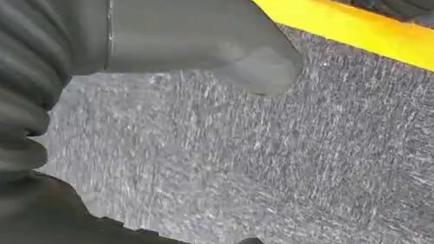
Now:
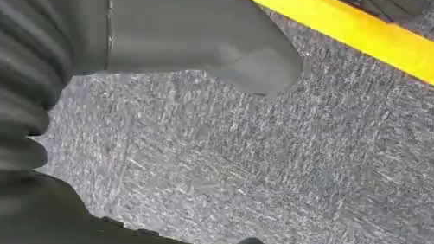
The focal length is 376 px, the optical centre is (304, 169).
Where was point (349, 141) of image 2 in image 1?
[377, 147]
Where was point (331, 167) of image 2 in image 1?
[360, 175]
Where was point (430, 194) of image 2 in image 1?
out of view
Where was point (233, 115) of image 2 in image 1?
[256, 134]
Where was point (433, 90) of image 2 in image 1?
out of view
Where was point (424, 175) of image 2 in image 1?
out of view
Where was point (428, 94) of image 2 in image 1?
out of view
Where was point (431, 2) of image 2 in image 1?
out of view
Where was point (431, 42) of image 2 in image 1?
out of view
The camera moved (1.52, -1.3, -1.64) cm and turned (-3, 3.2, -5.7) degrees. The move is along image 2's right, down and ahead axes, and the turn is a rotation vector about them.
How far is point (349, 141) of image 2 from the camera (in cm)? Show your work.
Match in image 1: (377, 147)
Lens distortion: small
With the camera's turn undone = (377, 147) rotated by (3, -3.2, 5.7) degrees = (358, 134)
Parallax in x = 358 - 349 = 9 px, too small to triangulate
Depth ≈ 71.3 cm
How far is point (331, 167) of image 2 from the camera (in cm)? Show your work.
Match in image 1: (360, 175)
Lens distortion: small
With the camera's turn undone = (360, 175) rotated by (3, -3.2, 5.7) degrees = (339, 160)
Parallax in x = 339 - 331 = 8 px, too small to triangulate
Depth ≈ 73.9 cm
